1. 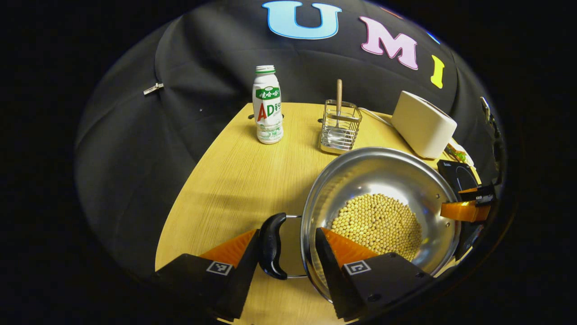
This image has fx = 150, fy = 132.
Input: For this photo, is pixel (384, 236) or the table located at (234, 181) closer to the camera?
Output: Pixel (384, 236)
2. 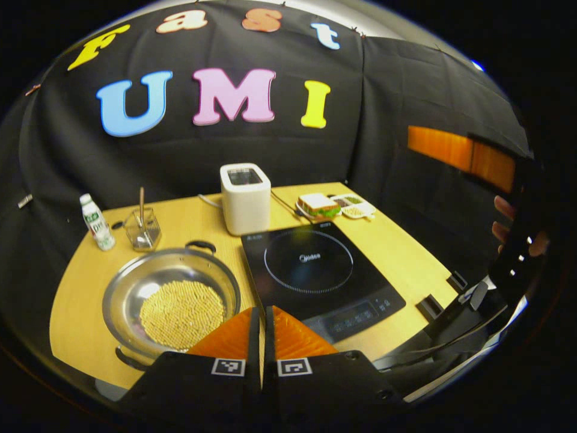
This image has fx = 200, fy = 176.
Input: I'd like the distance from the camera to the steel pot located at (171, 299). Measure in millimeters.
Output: Approx. 301 millimetres
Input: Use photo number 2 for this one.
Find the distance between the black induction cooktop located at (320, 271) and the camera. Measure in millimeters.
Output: Approx. 373 millimetres
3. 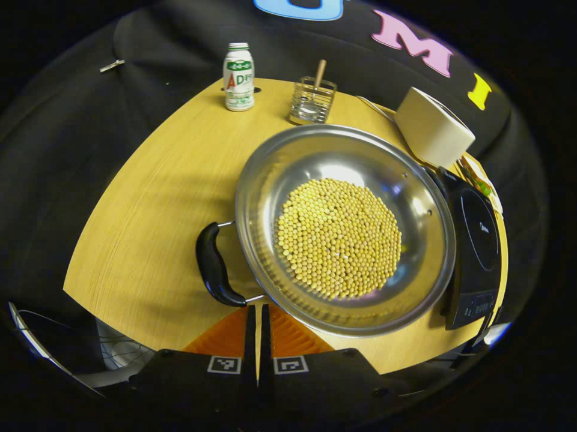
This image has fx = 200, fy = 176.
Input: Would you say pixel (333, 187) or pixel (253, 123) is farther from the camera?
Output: Pixel (253, 123)
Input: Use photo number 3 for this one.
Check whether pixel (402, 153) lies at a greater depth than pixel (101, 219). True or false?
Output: True
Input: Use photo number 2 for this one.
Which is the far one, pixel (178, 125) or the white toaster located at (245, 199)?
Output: Pixel (178, 125)
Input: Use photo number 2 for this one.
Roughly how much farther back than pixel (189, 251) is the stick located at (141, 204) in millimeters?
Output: Approx. 97 millimetres
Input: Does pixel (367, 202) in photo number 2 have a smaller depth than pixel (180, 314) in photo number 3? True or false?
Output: False
